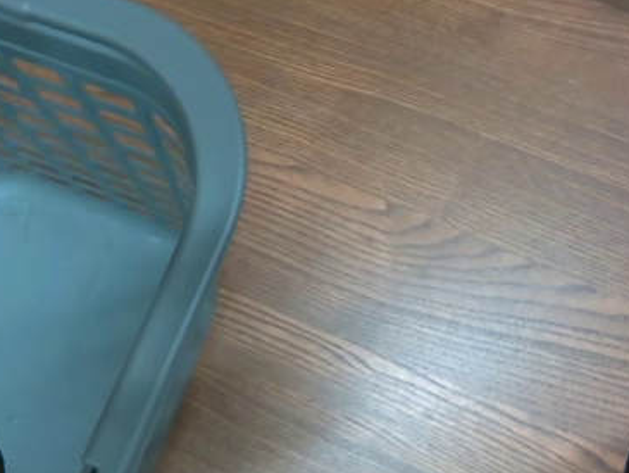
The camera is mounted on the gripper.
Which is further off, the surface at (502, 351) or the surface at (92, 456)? the surface at (502, 351)
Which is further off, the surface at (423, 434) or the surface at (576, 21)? the surface at (576, 21)
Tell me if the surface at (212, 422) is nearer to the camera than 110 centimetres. yep
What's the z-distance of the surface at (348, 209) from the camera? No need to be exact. about 48 centimetres
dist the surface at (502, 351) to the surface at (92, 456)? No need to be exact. about 37 centimetres
